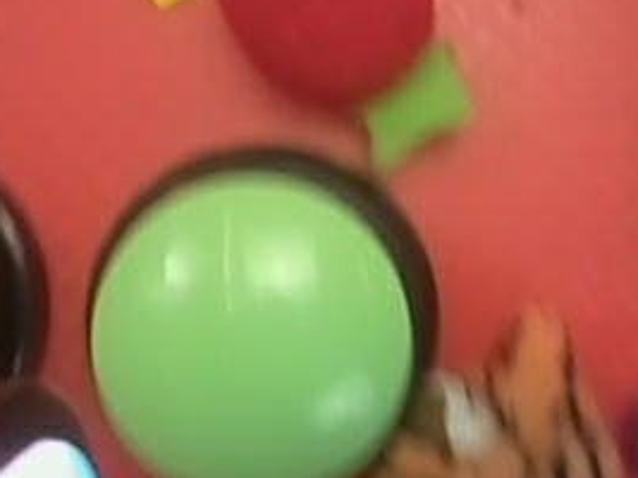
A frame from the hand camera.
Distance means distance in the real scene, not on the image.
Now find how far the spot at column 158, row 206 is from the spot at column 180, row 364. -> 3.5 centimetres.
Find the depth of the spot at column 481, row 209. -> 20.3 centimetres.
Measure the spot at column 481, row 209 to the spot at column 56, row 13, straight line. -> 12.2 centimetres.
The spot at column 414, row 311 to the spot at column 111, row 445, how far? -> 8.7 centimetres.
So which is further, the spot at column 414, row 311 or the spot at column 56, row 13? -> The spot at column 56, row 13.
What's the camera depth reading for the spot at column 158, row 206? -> 18.0 centimetres.
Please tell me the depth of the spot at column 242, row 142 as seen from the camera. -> 20.6 centimetres.
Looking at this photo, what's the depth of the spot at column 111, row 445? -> 21.0 centimetres.
